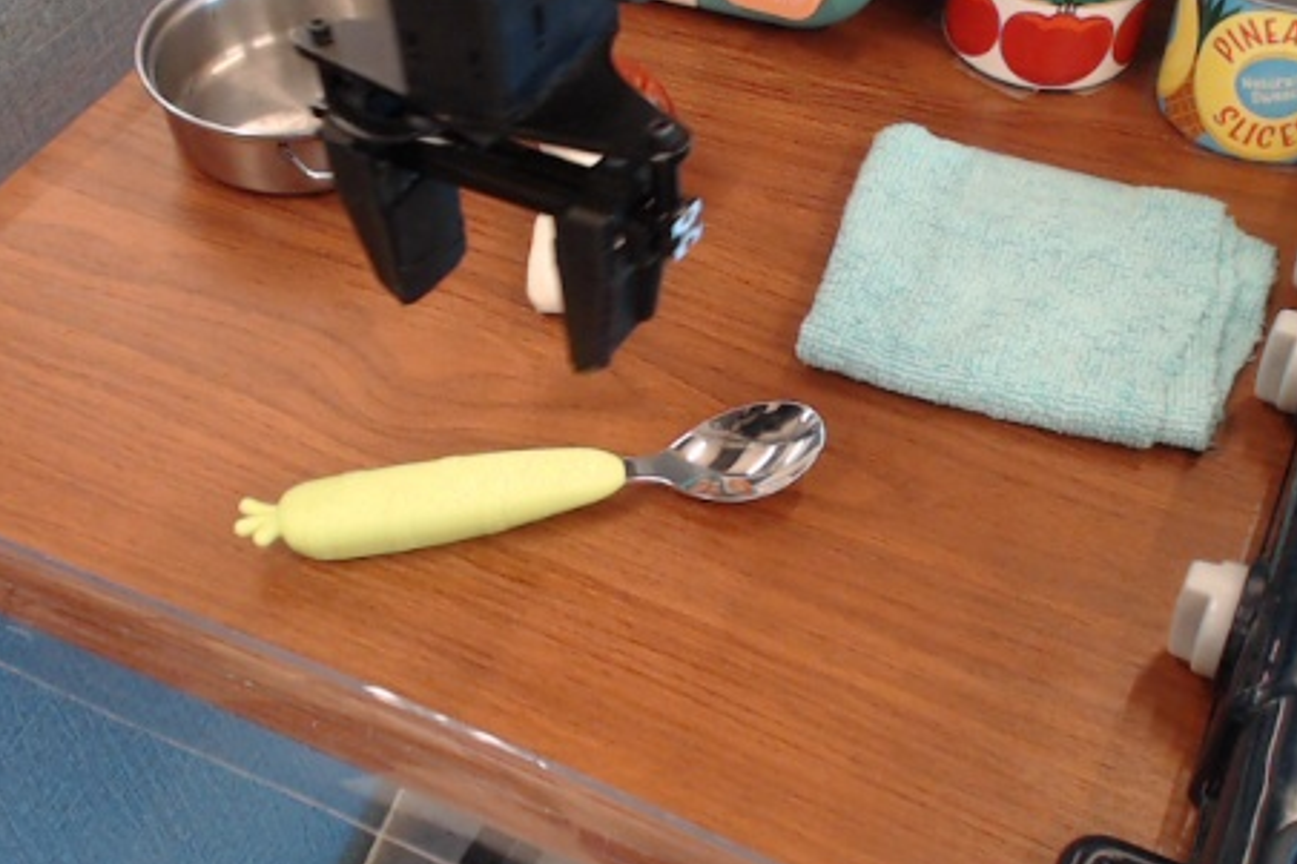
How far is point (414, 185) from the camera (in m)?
0.422
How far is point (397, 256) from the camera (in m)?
0.421
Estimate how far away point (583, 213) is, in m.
0.369
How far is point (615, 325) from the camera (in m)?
0.390
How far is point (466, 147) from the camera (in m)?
0.395
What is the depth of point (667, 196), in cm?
37.0
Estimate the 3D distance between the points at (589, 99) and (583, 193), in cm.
2.0
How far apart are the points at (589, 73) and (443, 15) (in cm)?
3.7
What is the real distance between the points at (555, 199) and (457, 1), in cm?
5.1
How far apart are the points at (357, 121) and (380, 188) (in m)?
0.016
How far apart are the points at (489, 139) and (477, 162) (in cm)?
0.7
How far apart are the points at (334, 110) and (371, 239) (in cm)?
3.3
